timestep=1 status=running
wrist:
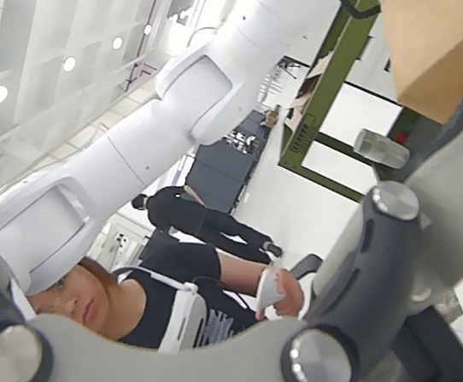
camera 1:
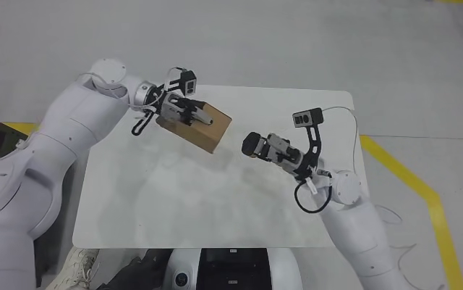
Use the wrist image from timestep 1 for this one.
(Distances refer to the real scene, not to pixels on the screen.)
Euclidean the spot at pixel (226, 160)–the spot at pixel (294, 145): 3.47 metres
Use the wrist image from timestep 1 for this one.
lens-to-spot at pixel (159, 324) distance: 0.90 metres
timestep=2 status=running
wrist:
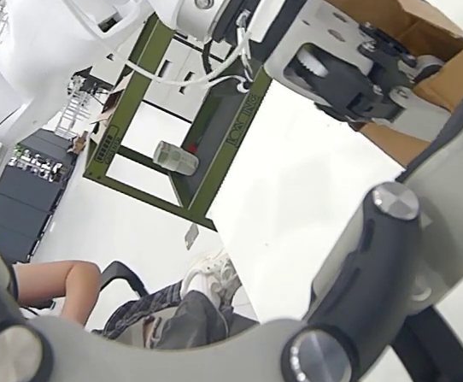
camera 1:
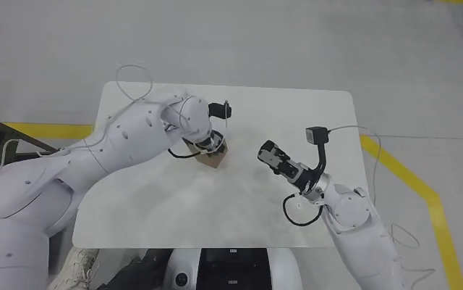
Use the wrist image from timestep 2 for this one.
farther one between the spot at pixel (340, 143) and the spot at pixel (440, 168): the spot at pixel (340, 143)
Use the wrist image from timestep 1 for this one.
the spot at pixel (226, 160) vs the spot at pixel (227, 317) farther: the spot at pixel (226, 160)
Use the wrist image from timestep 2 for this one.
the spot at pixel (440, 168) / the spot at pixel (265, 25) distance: 0.15 metres
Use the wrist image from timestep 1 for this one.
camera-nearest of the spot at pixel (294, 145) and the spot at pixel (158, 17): the spot at pixel (294, 145)
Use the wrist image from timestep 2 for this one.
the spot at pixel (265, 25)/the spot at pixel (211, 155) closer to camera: the spot at pixel (265, 25)
